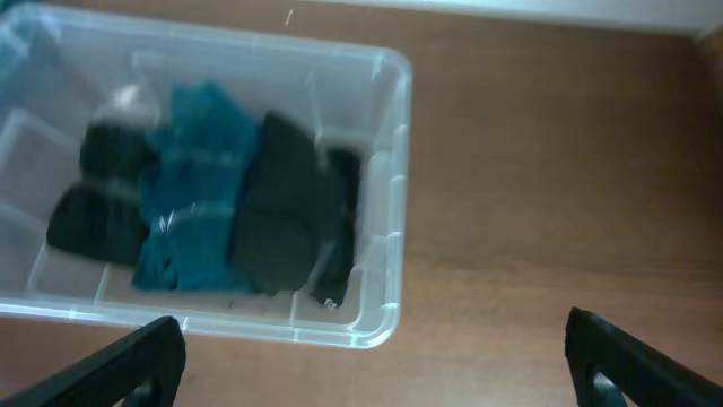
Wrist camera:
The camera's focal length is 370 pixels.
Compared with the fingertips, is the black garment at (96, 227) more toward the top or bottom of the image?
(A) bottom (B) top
B
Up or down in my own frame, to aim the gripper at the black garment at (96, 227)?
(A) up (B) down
B
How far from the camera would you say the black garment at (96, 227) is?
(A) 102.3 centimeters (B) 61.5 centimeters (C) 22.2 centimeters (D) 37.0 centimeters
D
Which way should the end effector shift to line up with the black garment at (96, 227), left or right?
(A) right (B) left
B
